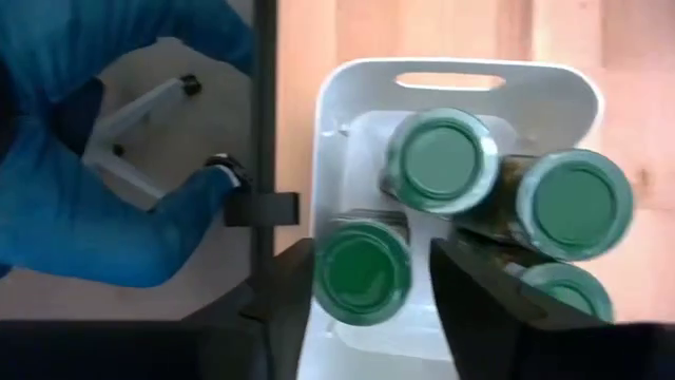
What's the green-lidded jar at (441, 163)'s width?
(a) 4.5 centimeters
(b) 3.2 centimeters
a

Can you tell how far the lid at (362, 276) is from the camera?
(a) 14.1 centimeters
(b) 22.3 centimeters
a

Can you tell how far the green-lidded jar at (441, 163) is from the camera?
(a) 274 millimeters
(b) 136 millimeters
b

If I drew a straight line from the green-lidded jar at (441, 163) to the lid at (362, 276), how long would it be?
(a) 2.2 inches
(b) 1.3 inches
a

